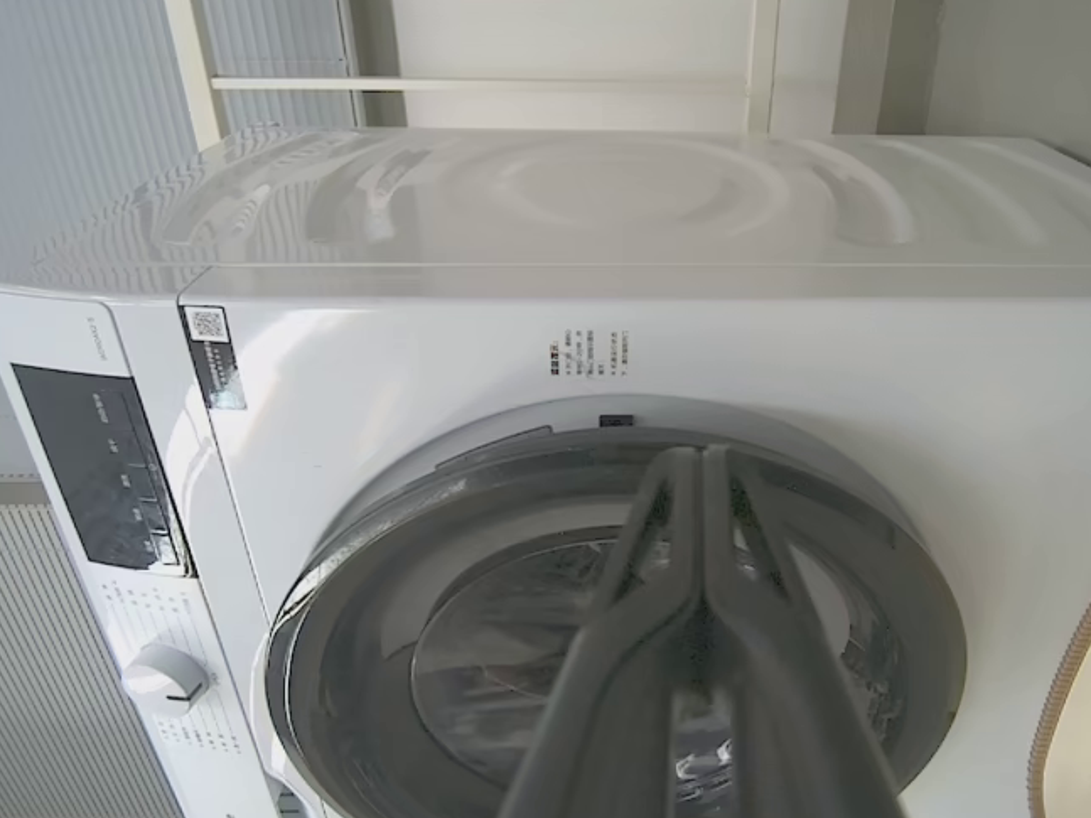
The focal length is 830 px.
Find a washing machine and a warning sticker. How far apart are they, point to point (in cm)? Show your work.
Washing machine: pixel (365, 355), depth ≈ 42.9 cm
Warning sticker: pixel (589, 355), depth ≈ 43.7 cm
Offset across the image ≈ 11.5 cm
Depth offset = 43.7 - 42.9 = 0.8 cm
Total distance = √(offset across the image² + depth offset²) = √(11.5² + 0.8²) = 11.5 cm
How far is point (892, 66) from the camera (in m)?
1.109
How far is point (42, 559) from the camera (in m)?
1.497
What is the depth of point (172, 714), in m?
0.530
